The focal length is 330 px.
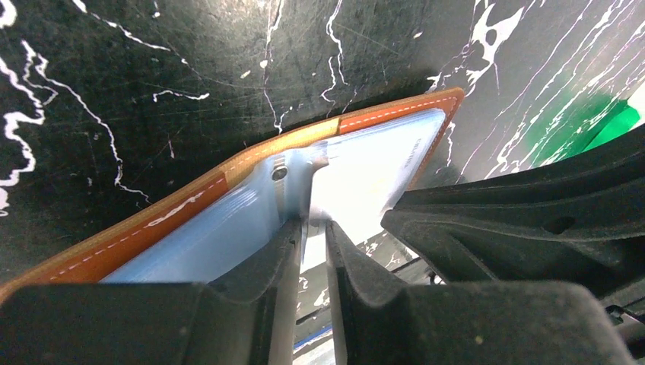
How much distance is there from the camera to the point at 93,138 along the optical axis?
7.6 centimetres

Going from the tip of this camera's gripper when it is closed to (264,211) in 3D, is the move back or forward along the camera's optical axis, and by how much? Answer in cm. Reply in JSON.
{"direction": "back", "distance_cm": 3.7}

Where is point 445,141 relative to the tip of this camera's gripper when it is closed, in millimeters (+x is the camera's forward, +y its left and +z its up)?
(26, -71, 42)

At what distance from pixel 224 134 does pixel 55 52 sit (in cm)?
4.2

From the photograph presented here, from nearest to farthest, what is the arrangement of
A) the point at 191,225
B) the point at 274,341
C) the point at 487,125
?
the point at 274,341 < the point at 191,225 < the point at 487,125

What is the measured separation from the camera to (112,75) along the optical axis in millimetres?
68

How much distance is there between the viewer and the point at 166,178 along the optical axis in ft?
0.313

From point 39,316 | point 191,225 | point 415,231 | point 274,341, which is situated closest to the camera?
point 39,316

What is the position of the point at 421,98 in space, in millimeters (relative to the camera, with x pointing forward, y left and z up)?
(124, -40, 33)

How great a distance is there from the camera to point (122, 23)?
0.205ft

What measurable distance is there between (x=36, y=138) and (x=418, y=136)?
4.60 inches

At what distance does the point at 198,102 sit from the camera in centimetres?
8.3

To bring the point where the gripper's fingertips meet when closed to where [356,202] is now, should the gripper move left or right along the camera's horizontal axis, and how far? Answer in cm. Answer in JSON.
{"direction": "right", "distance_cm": 2.0}

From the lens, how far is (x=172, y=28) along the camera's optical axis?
0.223ft

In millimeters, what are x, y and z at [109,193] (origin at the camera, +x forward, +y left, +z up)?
(89, 56, -2)

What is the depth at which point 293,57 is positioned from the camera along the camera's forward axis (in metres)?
0.088

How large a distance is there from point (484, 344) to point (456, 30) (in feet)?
0.377

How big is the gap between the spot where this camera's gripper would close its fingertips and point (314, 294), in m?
0.121

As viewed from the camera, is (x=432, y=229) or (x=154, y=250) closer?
(x=154, y=250)

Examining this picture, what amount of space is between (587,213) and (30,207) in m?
0.161

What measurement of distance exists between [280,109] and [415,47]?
0.051m

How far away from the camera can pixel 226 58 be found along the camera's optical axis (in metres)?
0.079

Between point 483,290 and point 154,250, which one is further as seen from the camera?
point 154,250

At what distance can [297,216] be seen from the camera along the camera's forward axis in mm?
139

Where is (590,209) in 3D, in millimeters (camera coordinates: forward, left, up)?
(107, -90, -8)

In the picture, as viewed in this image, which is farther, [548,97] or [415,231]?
[548,97]
